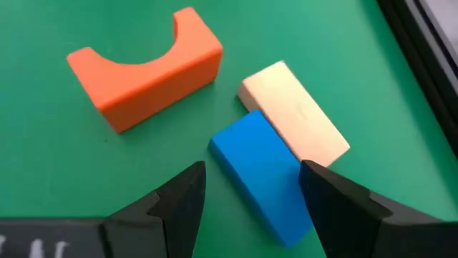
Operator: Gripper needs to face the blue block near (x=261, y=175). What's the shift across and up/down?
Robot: right 4 mm, down 1 mm
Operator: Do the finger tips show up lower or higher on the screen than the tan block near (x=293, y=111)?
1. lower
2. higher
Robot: 1
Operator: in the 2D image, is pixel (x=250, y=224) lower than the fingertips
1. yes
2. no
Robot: 1
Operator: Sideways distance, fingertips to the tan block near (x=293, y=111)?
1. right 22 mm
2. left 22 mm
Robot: 1
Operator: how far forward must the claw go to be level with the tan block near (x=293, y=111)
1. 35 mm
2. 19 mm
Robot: 2
